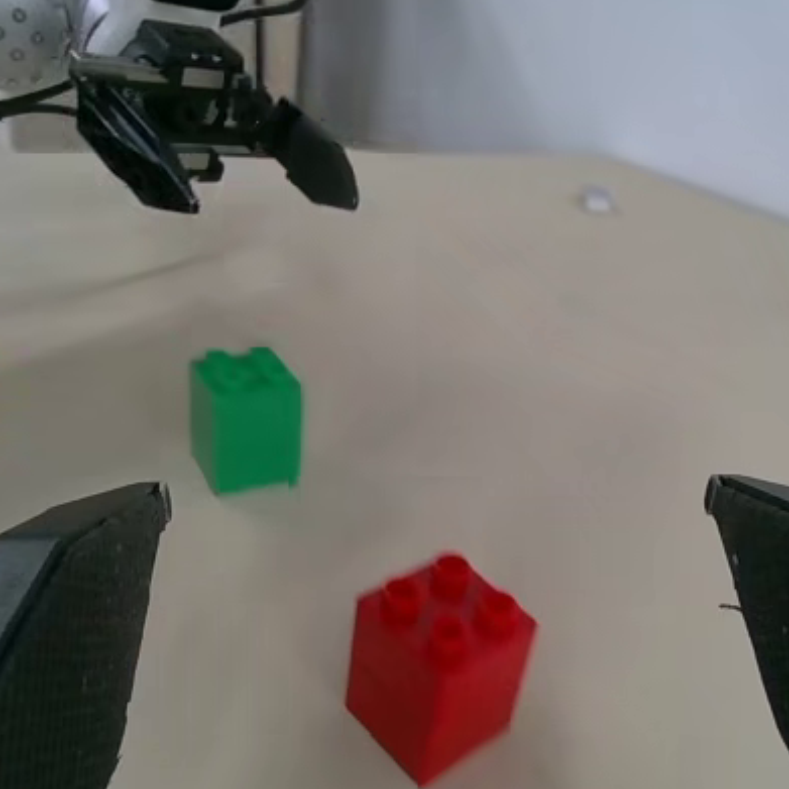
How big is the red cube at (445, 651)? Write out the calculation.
Real size ≈ 4.9 cm
Endpoints: (365, 727), (506, 594)
Size in the image = √((506 - 365)² + (727 - 594)²) = 194 px
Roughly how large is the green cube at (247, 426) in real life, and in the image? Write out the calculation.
Real size ≈ 5.0 cm
Endpoints: (247, 350), (247, 491)
Size in the image = 491 - 350 = 141 px
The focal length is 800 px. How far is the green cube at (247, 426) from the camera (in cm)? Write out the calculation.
Distance from the camera = focal length × real size / size in the image = 800 × 5.0 / 141 = 28.4 cm
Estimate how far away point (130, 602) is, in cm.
8.9
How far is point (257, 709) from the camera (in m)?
0.202
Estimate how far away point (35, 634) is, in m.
0.065
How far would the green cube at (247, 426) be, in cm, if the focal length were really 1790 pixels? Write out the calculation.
Distance from the camera = focal length × real size / size in the image = 1790 × 5.0 / 141 = 63.5 cm
